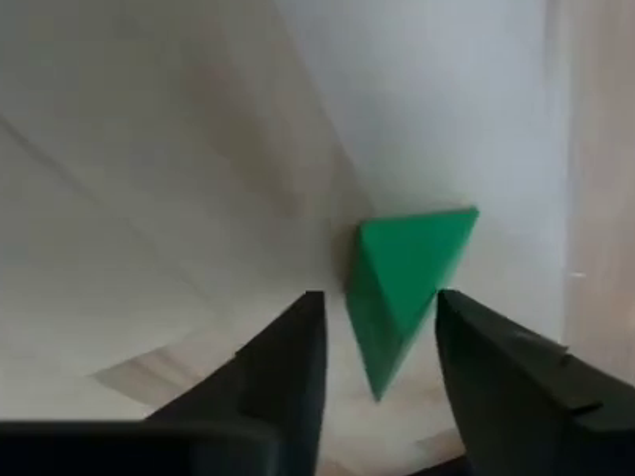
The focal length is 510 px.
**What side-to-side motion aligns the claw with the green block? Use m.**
Right 0.003 m.

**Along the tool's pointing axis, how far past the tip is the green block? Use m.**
Approximately 0.005 m.

